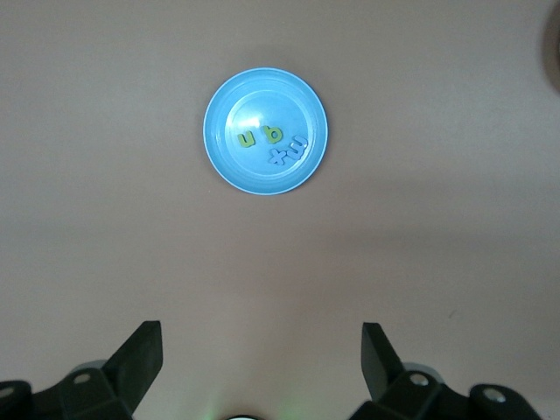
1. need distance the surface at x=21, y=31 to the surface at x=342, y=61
51.7 cm
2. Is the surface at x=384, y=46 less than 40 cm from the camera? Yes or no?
No
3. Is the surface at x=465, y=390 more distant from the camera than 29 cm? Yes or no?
Yes
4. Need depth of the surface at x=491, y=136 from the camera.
55.9 cm
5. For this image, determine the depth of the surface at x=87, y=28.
53.8 cm
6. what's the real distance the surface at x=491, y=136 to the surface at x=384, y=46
23.1 cm
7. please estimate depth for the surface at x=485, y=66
53.7 cm
